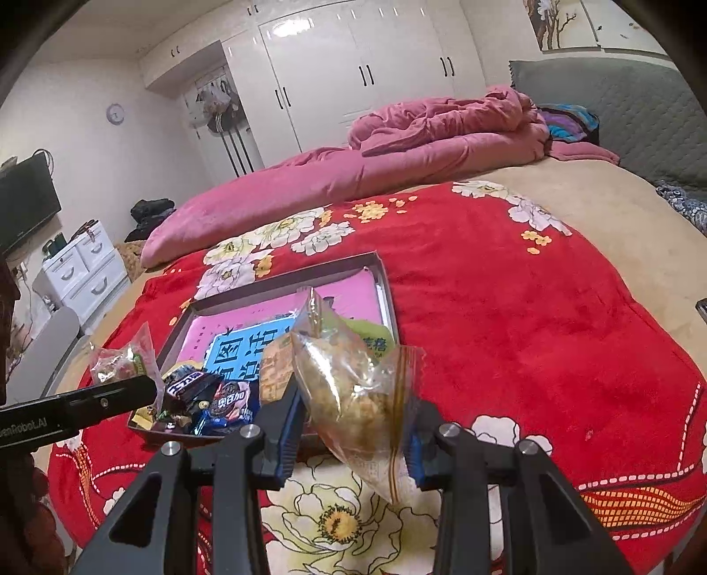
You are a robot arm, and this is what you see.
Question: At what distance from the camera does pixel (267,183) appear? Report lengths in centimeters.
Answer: Roughly 66.8 cm

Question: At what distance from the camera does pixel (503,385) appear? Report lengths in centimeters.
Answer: Roughly 17.8 cm

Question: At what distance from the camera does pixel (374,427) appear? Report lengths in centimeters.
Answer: Roughly 7.7 cm

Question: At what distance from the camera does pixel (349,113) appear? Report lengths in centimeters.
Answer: Roughly 204.4 cm

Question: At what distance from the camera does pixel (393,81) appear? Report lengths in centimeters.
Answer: Roughly 182.2 cm

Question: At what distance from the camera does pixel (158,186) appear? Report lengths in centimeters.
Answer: Roughly 199.3 cm

